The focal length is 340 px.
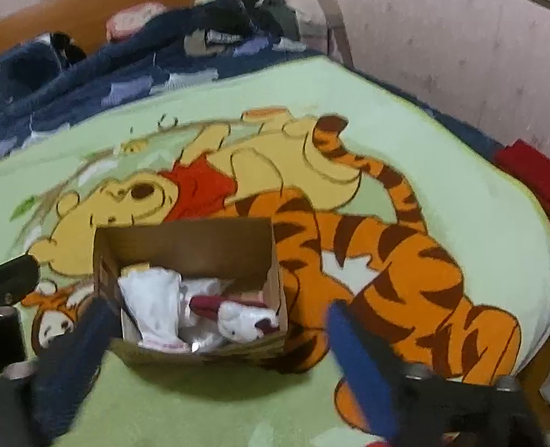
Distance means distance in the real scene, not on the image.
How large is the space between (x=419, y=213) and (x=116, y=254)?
551mm

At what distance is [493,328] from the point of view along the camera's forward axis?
442 millimetres

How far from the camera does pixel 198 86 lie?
40.83 inches

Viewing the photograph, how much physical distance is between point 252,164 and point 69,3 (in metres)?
1.50

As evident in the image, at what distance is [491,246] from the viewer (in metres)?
0.55

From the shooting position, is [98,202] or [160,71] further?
[160,71]

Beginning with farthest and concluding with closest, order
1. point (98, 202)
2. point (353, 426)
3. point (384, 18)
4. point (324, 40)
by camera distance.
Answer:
point (324, 40)
point (384, 18)
point (98, 202)
point (353, 426)

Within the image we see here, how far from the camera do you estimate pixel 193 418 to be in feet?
1.25

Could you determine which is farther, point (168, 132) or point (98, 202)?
point (168, 132)

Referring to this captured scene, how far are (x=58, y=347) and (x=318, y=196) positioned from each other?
0.61 meters

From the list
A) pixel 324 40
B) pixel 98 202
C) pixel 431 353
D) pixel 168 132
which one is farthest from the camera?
pixel 324 40

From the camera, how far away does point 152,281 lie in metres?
0.41

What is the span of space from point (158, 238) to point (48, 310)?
0.29m

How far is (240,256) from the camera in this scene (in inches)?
18.61

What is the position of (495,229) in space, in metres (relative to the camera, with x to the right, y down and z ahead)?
(0.450, 0.018, 0.577)

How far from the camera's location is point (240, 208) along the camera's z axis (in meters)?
0.64

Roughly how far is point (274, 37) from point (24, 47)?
49.80 inches

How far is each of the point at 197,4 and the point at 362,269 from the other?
64.90 inches

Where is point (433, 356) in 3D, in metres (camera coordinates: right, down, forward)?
(0.237, 0.192, 0.428)

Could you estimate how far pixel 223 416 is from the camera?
385mm

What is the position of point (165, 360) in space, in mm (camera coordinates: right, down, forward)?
(-144, 190, 418)

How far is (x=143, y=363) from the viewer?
43.2cm

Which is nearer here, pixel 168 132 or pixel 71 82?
pixel 168 132
